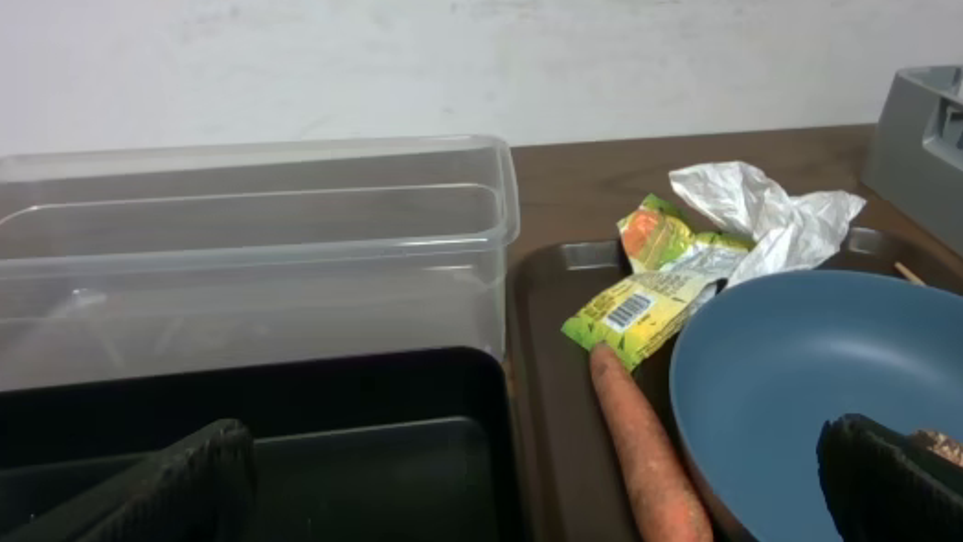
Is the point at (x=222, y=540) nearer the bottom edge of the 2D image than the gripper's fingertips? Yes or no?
Yes.
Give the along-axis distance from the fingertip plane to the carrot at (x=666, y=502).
0.096m.
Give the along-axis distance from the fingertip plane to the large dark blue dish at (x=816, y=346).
0.201m.
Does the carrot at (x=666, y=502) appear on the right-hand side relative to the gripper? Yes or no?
yes
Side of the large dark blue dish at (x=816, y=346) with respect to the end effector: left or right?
It's right for the large dark blue dish at (x=816, y=346).
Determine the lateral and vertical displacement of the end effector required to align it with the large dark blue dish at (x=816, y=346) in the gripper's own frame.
To line the gripper up with the large dark blue dish at (x=816, y=346) in its own frame, it should move 0.154m right and 0.128m down.
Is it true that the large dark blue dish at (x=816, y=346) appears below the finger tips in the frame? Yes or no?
No.
